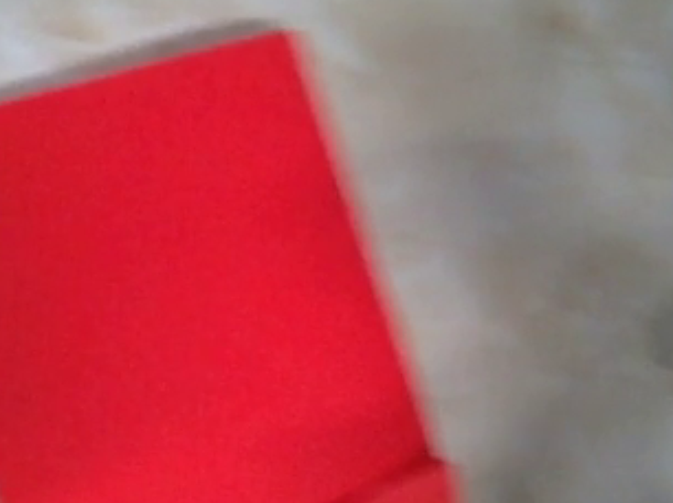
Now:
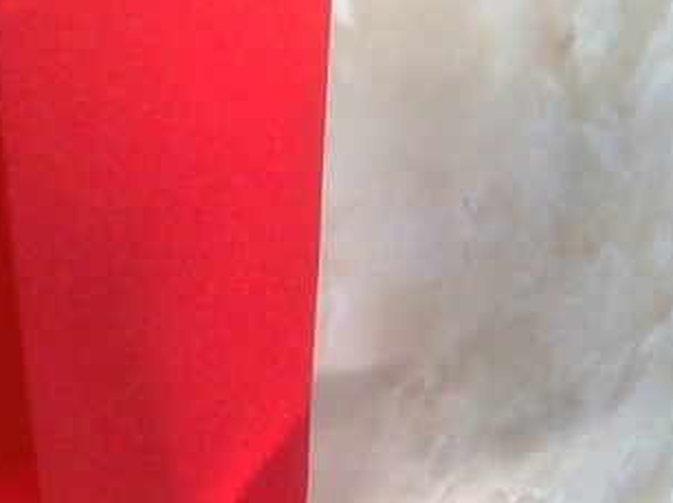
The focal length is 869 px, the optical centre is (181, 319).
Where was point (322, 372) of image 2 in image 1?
[442, 319]
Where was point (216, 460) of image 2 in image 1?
[374, 396]
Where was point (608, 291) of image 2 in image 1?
out of view
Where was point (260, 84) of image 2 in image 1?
[313, 134]
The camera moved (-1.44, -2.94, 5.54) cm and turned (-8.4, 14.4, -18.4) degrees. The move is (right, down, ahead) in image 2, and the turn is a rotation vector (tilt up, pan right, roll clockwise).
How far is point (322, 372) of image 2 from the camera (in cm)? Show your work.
Same point in image 1: (442, 319)
Lens distortion: small
Without the rotation = (442, 319) rotated by (8.4, -14.4, 18.4) degrees = (227, 241)
Disparity in y = 241 - 372 = -131 px
Pixels from centre = 241 - 319 = -78 px
Depth = (focal length · move down - pixels from centre · move ahead) / disparity = (869 · (-2.94) - (-78) · 5.54) / (-131) = (-2554.86 - (-432.12)) / (-131) = -2122.74 / (-131) = 16.2 cm
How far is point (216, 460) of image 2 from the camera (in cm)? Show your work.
Same point in image 1: (374, 396)
Lens distortion: small
Without the rotation = (374, 396) rotated by (8.4, -14.4, 18.4) degrees = (142, 291)
Disparity in y = 291 - 460 = -169 px
Pixels from centre = 291 - 319 = -28 px
Depth = (focal length · move down - pixels from centre · move ahead) / disparity = (869 · (-2.94) - (-28) · 5.54) / (-169) = (-2554.86 - (-155.12)) / (-169) = -2399.74 / (-169) = 14.2 cm
